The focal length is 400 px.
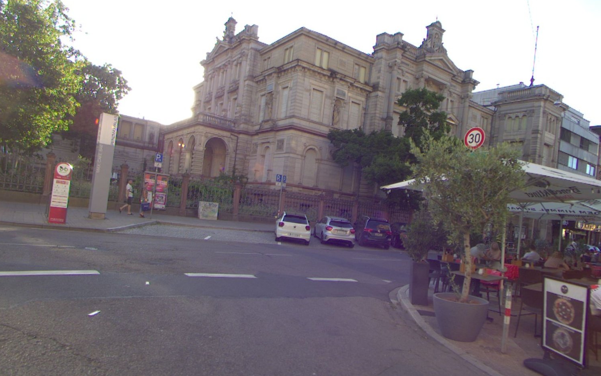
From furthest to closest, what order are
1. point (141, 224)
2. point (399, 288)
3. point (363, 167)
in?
point (363, 167)
point (141, 224)
point (399, 288)

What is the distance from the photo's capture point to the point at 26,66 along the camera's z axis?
20024 millimetres

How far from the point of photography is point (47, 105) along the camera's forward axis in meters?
21.1

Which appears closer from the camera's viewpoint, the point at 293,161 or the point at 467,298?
the point at 467,298

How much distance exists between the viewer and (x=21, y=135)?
19.8 meters

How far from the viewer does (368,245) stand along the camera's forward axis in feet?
78.6

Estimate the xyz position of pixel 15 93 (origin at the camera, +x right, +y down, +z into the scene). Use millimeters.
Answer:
(-13416, -4263, 18796)

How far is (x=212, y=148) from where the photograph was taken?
142 feet

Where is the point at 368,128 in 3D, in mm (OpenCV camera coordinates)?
(6761, -5679, 39274)

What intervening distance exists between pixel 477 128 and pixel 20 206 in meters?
19.9

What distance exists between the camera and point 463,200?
5649mm

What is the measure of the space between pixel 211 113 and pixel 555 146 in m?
42.3

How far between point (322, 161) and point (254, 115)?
938 cm

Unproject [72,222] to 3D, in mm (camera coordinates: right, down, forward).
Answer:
(-8986, 1309, 15571)

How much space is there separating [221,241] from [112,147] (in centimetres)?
597

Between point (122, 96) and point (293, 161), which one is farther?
point (122, 96)

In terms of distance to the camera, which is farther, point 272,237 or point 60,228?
point 272,237

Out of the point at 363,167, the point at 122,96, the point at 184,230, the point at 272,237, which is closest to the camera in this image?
the point at 184,230

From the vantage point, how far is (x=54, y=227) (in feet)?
44.3

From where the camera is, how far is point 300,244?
20.2 m

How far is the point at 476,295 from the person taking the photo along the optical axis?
6.92 meters

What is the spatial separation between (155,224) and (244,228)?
5.64 metres

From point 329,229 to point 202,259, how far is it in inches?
445
